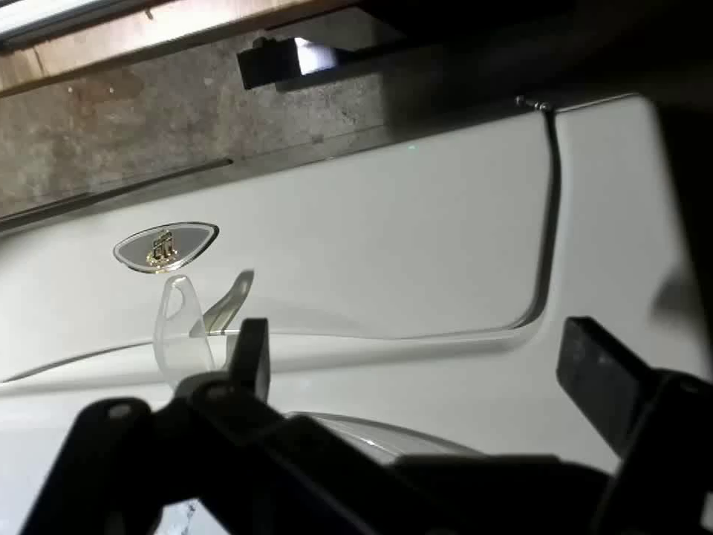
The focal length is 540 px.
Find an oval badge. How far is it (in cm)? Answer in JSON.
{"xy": [154, 251], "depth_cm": 42.2}
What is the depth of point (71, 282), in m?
0.449
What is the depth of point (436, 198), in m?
0.353
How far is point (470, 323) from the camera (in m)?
0.328
